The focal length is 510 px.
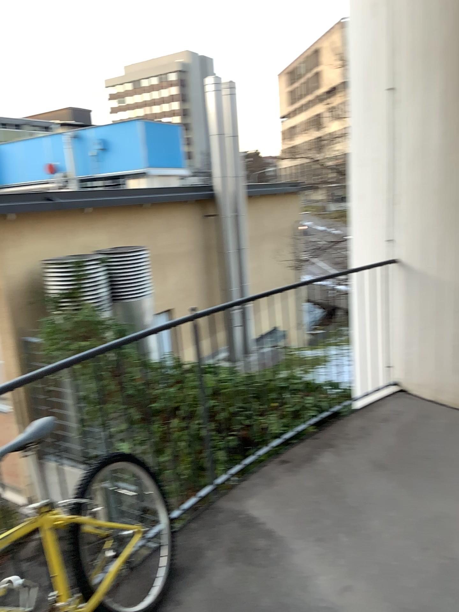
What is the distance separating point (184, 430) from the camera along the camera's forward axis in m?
2.56

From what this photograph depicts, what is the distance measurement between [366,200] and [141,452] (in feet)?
8.84

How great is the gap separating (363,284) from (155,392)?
2380 mm

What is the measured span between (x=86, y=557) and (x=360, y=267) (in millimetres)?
3040

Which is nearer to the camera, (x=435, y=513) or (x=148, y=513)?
(x=148, y=513)

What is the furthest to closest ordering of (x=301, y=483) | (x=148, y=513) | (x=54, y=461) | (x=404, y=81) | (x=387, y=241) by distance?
1. (x=387, y=241)
2. (x=404, y=81)
3. (x=301, y=483)
4. (x=148, y=513)
5. (x=54, y=461)

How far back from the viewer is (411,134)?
11.5ft

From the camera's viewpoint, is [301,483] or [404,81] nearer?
[301,483]

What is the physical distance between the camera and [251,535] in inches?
94.4

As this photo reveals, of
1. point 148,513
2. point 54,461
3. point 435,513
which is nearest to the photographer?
point 54,461

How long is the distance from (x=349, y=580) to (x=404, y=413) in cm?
164

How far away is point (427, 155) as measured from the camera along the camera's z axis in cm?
340

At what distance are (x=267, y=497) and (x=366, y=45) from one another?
3.31 meters

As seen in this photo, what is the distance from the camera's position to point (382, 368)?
413cm

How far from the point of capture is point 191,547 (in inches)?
92.2

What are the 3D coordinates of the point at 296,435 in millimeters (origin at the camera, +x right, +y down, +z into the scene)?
(437, 874, 3262)

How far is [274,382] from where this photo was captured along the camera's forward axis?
3.15 meters

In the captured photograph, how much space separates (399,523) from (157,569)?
1.14 m

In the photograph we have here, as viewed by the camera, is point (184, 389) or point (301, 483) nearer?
point (184, 389)

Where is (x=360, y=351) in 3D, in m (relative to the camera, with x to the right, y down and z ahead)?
(1.13, 0.44, 4.31)

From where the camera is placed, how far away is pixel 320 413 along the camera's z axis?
342 centimetres

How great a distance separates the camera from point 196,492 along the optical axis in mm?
2643

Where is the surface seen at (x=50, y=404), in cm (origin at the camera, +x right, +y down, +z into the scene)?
(-68, 40, 193)
